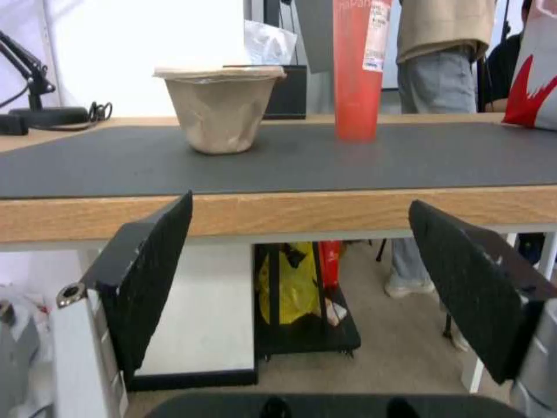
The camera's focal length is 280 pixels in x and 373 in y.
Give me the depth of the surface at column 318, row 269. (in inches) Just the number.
48.9
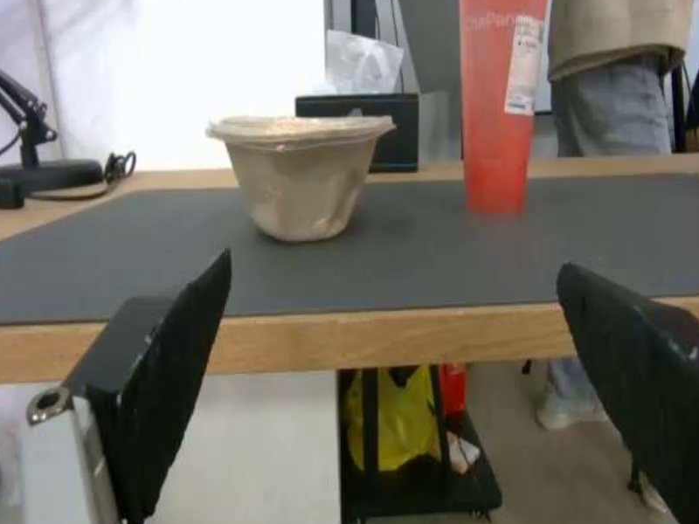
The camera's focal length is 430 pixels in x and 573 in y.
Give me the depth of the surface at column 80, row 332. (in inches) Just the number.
9.2
